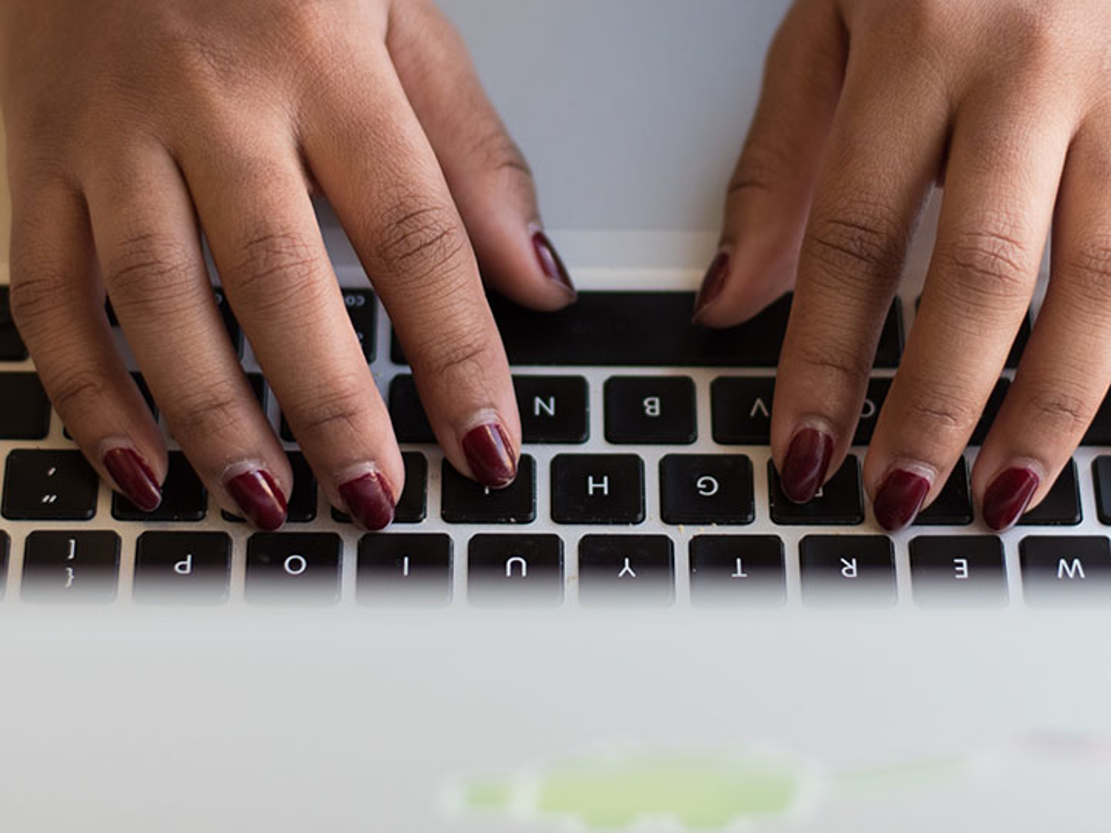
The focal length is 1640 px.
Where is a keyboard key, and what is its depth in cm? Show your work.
Pixel: (959, 571)
Edges: (911, 566), (1006, 577)
Size in the image = sqrt((1006 - 911)^2 + (577 - 566)^2) = 96 px
Actual size: about 1.7 cm
Depth = focal length * actual size / size in the image = 1640 * 1.7 / 96 = 29.0 cm
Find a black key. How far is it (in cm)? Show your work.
Pixel: (651, 333)
Edges: (397, 343), (901, 338)
Size in the image = sqrt((901 - 397)^2 + (343 - 338)^2) = 504 px
Actual size: about 9.2 cm
Depth = focal length * actual size / size in the image = 1640 * 9.2 / 504 = 29.9 cm
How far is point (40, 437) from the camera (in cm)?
29.1
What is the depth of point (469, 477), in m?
0.28
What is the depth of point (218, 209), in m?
0.28
